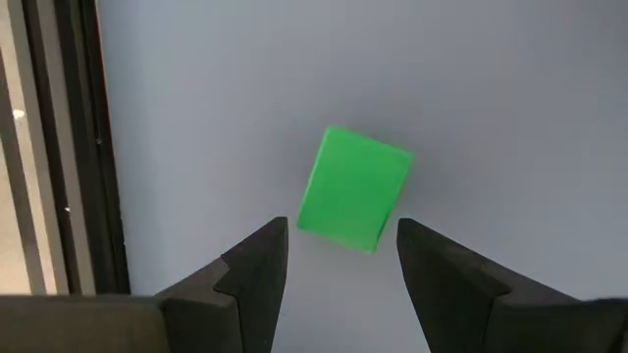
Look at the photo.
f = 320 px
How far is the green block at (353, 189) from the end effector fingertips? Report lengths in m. 0.019 meters
